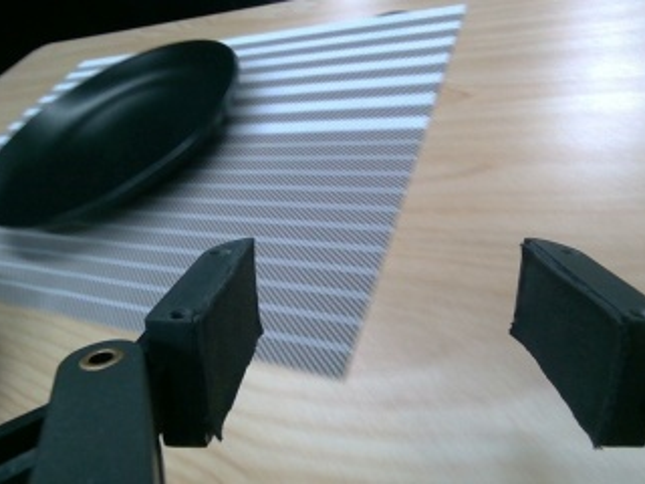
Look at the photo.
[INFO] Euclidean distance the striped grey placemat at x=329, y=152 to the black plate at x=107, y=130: 9 inches
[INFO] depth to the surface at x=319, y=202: 10 inches
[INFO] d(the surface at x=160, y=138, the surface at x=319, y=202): 7 inches
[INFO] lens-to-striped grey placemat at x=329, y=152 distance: 11 inches
